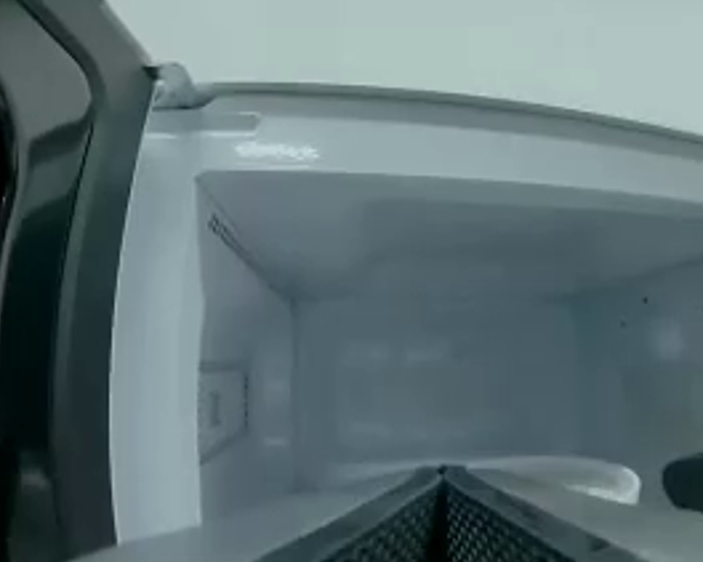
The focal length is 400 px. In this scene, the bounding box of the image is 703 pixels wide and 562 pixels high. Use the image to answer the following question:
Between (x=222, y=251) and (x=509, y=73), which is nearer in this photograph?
(x=222, y=251)

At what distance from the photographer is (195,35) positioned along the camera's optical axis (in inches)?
31.08

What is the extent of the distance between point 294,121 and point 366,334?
265 millimetres

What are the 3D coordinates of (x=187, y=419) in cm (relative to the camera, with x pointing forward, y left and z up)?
(11.4, 4.9, -4.0)

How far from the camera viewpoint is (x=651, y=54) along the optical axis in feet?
2.559

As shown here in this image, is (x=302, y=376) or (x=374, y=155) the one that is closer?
(x=374, y=155)

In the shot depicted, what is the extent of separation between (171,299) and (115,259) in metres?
0.021

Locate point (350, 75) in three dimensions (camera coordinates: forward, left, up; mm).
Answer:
(761, 13, 411)

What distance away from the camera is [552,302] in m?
0.363

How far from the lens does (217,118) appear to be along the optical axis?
0.121 metres

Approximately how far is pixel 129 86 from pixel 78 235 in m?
0.042

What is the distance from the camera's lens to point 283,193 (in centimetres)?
13.5

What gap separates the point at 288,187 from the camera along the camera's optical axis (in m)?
0.131

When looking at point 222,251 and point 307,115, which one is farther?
point 222,251

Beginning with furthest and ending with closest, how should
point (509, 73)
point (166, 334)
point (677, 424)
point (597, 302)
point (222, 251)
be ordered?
1. point (509, 73)
2. point (597, 302)
3. point (677, 424)
4. point (222, 251)
5. point (166, 334)

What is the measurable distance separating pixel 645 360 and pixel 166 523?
1.066 ft

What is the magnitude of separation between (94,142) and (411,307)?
1.014 feet

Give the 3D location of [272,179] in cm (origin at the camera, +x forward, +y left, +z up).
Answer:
(12.5, 2.5, 3.1)

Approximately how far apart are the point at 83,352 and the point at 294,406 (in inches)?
11.07

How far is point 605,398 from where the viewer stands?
31.1 centimetres

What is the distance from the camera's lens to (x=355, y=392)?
359 mm

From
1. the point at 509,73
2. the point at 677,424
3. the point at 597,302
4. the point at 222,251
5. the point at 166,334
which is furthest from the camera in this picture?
the point at 509,73

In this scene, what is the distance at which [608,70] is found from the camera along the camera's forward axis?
766mm
